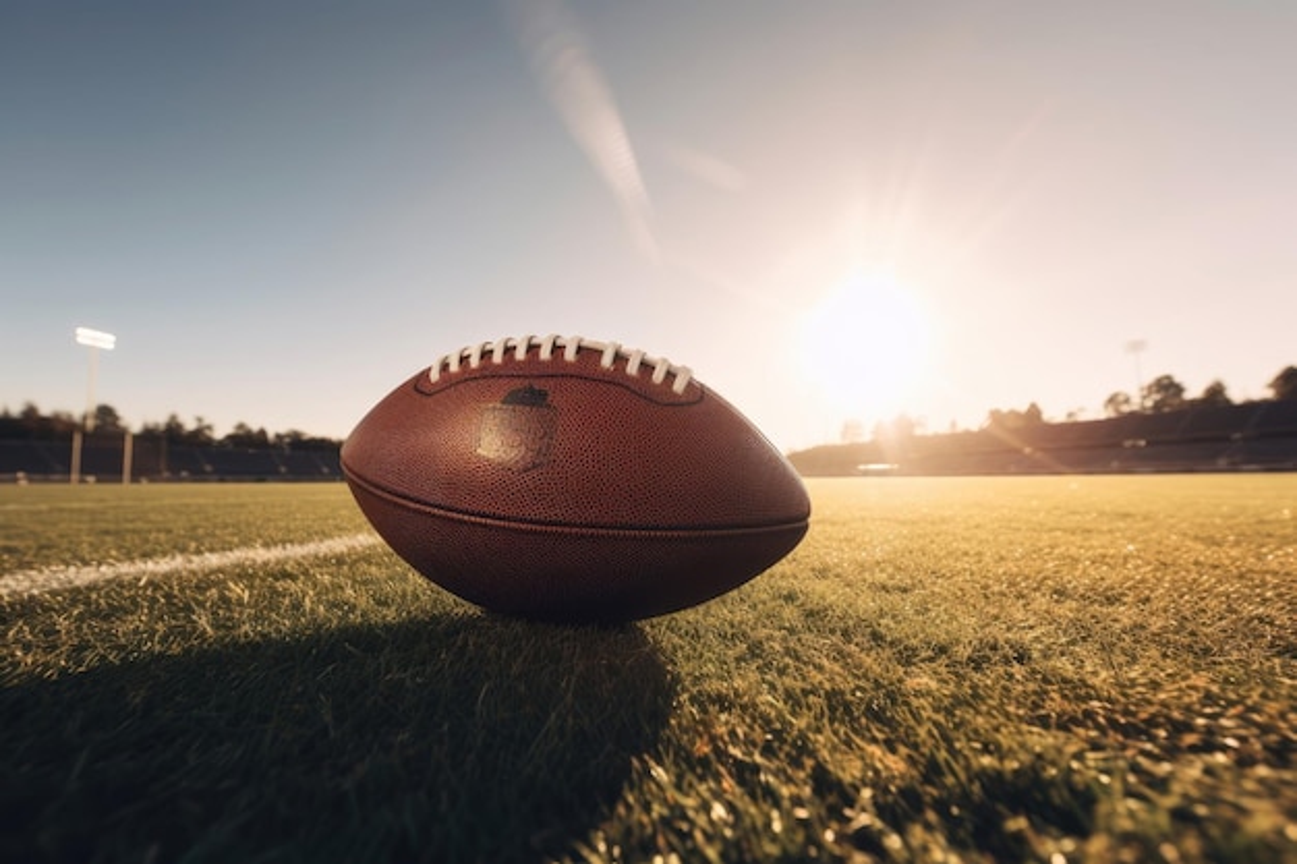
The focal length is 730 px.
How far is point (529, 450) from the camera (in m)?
0.416
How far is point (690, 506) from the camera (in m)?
0.419
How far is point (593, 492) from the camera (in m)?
0.410
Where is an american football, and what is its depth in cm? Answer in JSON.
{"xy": [574, 481], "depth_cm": 41.2}
